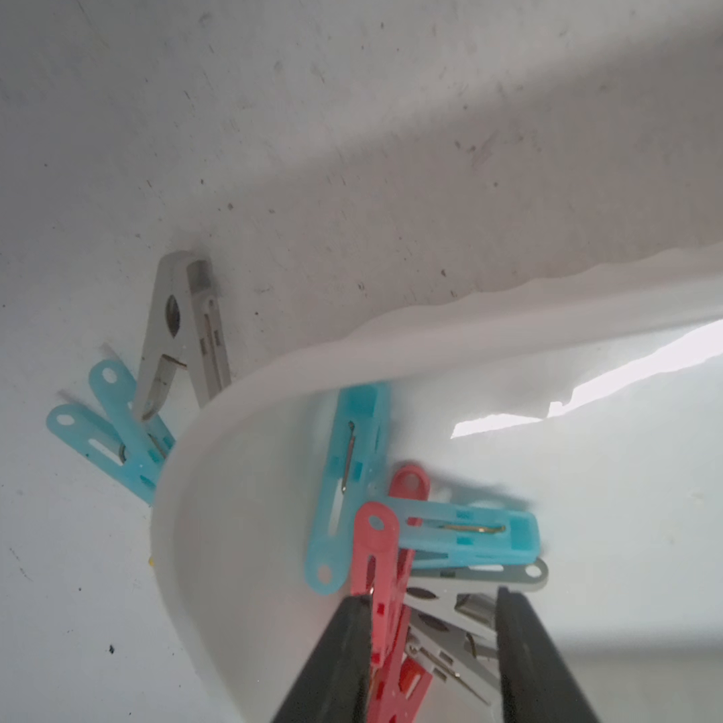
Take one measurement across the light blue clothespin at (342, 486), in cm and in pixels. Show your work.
Real size: about 1.8 cm
Opposite edges: (321, 482), (380, 494)
Size in pixels = sqrt((380 - 321)^2 + (494 - 482)^2) = 60 px
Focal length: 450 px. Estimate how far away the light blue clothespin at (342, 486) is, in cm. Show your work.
Distance = focal length * real size / size in pixels = 450 * 1.8 / 60 = 13.5 cm
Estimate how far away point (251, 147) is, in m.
0.123
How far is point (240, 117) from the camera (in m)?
0.121
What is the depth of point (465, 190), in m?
0.119
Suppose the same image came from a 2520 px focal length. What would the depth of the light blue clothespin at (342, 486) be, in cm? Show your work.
Distance = focal length * real size / size in pixels = 2520 * 1.8 / 60 = 75.6 cm
